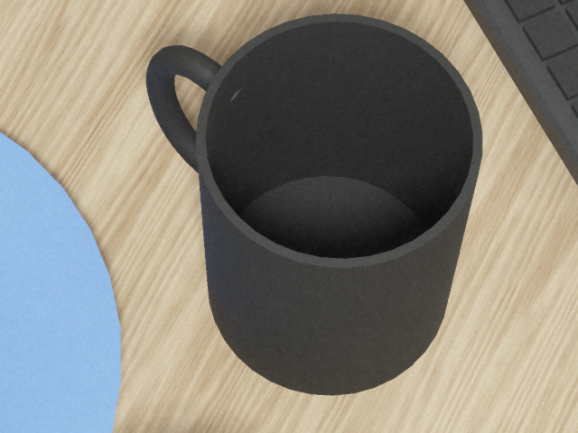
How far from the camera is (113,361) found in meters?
0.619

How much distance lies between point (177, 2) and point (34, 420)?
0.184 metres

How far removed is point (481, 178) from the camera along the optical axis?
0.669 m

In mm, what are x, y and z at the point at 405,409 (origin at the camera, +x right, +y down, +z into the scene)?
(41, 69, 630)

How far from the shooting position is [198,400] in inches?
24.80

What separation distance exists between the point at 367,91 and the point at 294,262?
96mm

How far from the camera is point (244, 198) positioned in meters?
0.649

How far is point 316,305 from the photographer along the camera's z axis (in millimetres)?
556

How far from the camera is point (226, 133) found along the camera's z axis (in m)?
0.589

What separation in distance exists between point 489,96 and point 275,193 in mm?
94

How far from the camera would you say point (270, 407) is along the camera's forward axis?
2.065ft

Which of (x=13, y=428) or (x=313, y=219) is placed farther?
(x=313, y=219)

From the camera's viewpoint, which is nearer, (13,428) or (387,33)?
(387,33)

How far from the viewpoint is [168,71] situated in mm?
585

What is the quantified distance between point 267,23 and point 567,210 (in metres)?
0.140

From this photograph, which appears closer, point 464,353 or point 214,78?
point 214,78

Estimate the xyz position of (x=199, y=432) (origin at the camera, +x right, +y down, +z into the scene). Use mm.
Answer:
(-32, 77, 625)

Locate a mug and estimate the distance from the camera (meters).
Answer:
[327,183], 0.663 meters
